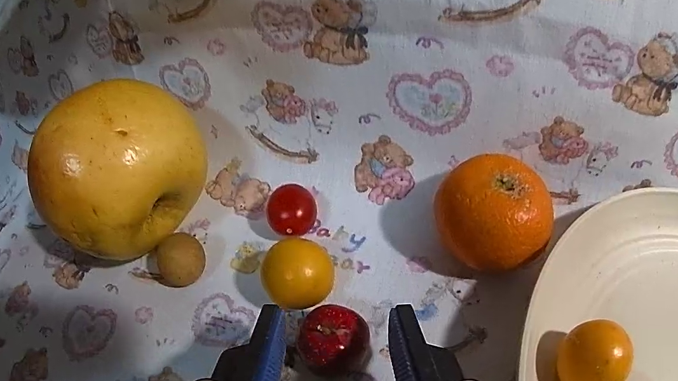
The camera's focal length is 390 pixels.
Regardless of distance from the camera, which is larger, the partly hidden orange fruit at (494,206) or the red fruit at (331,343)?
Answer:
The partly hidden orange fruit
Down or up in the picture: which way must the red fruit at (331,343) go to end up at the yellow fruit at (115,169)?
Answer:
Up
Going from the yellow fruit at (115,169) to the partly hidden orange fruit at (494,206), what are the camera-frame left/right, up/down and forward/back distances?
Answer:
Right: 5.7 in; down: 0.6 in; back: 0.0 in
Locate the plate at (635,278) first; is the red fruit at (331,343) on its left or right side in the image?
Answer:
Left
On the screen, to get to the yellow fruit at (115,169), which vertical direction does the plate at (635,278) need to take?
Answer:
Up
